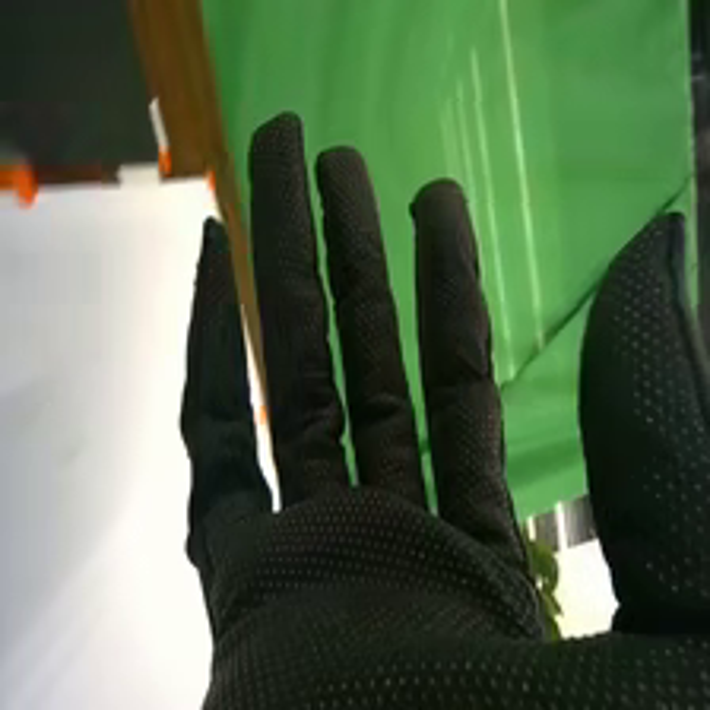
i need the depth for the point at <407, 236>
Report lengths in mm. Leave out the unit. 1249
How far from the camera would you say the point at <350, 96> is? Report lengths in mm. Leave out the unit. 1201
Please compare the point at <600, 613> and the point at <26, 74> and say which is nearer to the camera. point at <26, 74>
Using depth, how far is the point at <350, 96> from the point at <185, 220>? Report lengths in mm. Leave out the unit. 972
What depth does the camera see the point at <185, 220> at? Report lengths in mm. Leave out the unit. 332
